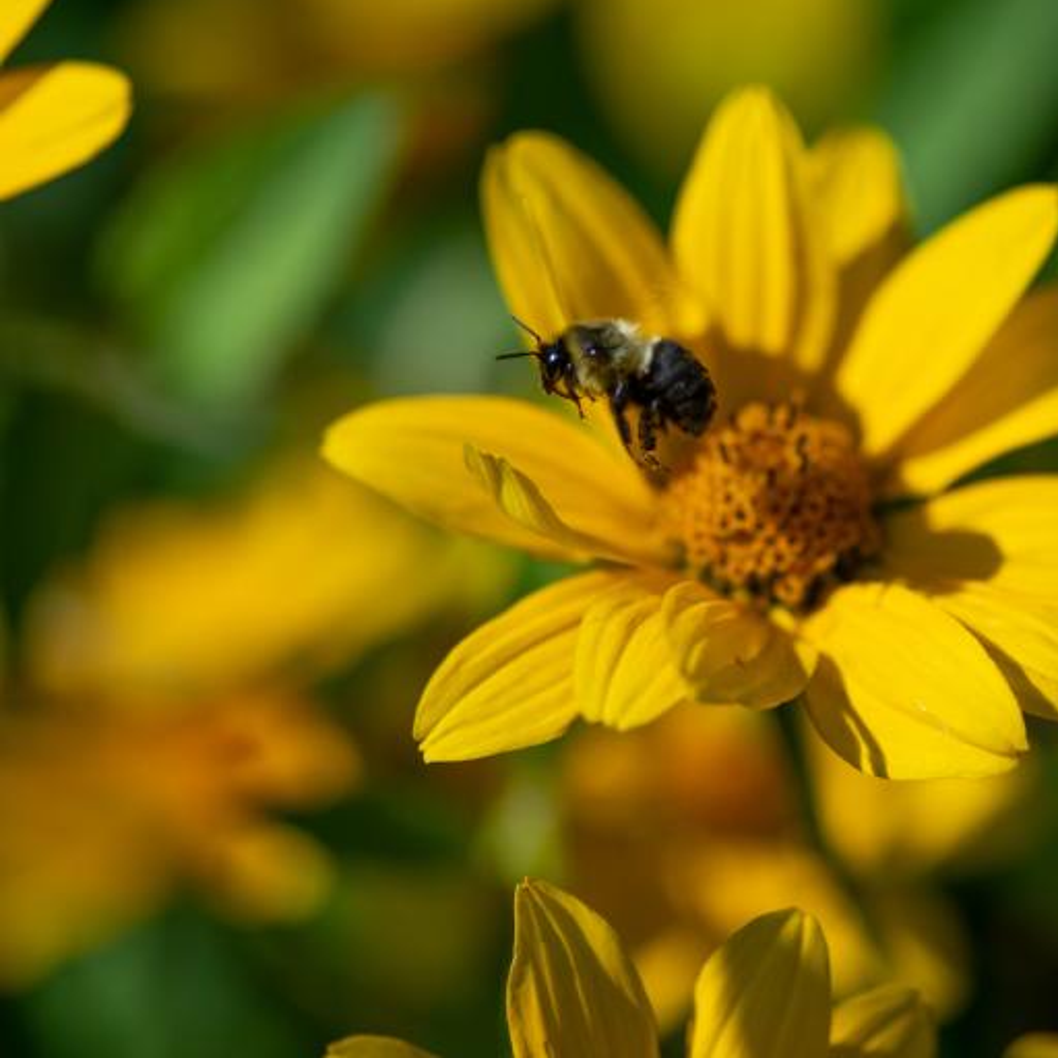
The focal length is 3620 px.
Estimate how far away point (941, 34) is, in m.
0.337
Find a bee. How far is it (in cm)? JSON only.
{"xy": [627, 379], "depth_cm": 24.6}
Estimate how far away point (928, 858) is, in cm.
28.6
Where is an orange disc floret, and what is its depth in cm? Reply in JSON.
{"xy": [773, 507], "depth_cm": 25.2}
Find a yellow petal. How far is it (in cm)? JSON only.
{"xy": [513, 437], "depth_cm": 24.5}
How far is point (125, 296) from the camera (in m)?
0.313
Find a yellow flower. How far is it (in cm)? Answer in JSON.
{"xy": [796, 468], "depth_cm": 25.4}
